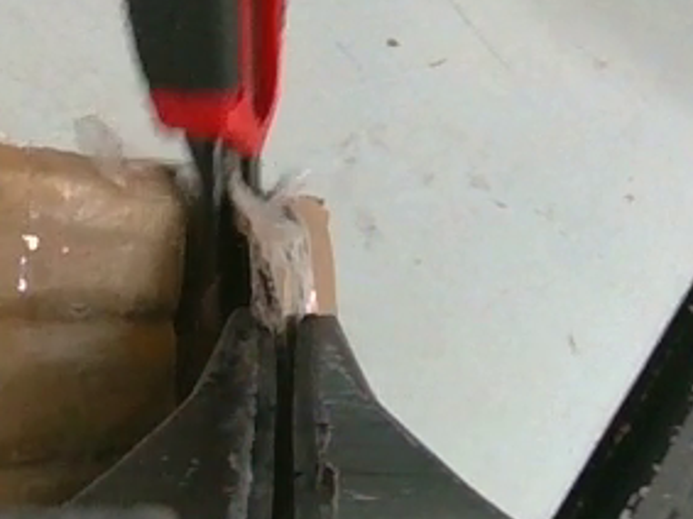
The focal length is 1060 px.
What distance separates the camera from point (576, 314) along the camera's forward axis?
332mm

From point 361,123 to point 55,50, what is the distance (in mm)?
90

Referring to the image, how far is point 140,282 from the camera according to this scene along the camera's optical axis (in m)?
0.124

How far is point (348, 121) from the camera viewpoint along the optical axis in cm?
30.3

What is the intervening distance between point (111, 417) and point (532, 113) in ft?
0.781

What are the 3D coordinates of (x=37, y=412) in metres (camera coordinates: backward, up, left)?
(-0.115, -0.017, 0.034)

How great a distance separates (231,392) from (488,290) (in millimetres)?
215

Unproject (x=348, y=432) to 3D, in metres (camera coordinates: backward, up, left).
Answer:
(-0.099, -0.016, 0.000)

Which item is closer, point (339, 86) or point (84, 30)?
point (84, 30)

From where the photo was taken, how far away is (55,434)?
0.117 meters

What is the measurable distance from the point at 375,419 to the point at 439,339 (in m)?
0.206

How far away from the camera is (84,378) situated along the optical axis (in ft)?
0.391

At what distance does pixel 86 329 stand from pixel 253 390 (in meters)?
0.022

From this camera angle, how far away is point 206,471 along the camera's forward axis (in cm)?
9.0

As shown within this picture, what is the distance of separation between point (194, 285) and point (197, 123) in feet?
0.066

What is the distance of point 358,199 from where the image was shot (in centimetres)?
30.2

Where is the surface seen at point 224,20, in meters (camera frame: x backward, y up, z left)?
(-0.118, 0.027, 0.014)

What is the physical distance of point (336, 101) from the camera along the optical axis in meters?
0.303

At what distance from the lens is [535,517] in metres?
0.316
